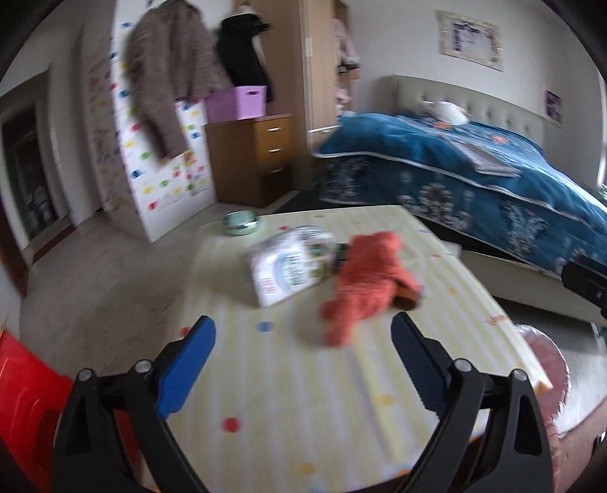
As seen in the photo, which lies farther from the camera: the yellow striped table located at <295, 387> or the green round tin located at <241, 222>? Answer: the green round tin
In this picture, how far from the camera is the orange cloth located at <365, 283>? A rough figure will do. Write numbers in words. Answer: twenty-six centimetres
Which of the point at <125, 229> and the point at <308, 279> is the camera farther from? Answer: the point at <125, 229>
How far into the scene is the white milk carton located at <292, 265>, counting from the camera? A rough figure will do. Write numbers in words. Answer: twenty-eight centimetres
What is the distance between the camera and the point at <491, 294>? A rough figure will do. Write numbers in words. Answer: sixty-two centimetres
